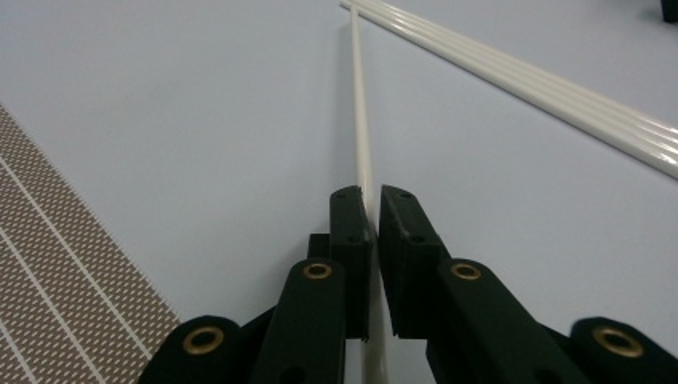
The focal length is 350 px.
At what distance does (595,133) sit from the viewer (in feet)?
0.547

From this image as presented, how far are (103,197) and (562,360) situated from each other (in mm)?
155

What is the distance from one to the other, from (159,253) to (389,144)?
0.105m

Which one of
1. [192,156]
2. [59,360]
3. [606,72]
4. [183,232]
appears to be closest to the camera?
[59,360]

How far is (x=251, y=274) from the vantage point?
0.123 meters

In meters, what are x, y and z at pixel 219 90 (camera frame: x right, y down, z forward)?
(-0.060, -0.051, 0.175)

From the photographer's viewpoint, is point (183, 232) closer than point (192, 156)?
Yes

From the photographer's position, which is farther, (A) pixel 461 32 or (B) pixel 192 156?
(A) pixel 461 32

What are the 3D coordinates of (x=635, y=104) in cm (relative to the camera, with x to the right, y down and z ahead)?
(15.7, -4.6, 18.3)

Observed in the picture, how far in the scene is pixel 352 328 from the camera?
0.080m

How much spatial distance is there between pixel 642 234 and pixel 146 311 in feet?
0.621

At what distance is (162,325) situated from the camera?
4.37 inches

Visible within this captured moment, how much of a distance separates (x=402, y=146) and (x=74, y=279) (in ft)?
0.447

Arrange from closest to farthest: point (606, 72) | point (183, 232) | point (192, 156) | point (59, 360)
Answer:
1. point (59, 360)
2. point (183, 232)
3. point (192, 156)
4. point (606, 72)

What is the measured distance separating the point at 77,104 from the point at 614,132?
0.258 meters

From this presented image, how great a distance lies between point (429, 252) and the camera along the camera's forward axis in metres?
0.075

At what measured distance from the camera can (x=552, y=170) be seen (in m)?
0.156

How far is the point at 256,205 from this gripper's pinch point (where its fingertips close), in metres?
0.049

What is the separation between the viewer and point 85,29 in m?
0.198

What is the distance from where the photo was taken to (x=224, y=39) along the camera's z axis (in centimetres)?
19.9

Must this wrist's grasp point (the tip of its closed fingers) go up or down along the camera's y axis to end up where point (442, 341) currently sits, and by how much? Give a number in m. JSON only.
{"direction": "down", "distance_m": 0.023}

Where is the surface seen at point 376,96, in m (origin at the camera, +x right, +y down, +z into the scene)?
(0.019, -0.049, 0.177)

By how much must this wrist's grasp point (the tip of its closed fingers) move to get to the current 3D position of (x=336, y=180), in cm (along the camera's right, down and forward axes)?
(-1.1, -1.3, 3.4)

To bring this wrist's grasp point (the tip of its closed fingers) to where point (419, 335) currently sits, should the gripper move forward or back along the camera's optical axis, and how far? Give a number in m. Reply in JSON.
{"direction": "back", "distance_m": 0.033}

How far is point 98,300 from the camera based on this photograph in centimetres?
11.4

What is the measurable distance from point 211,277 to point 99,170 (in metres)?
0.072

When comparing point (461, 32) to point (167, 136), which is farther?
point (461, 32)
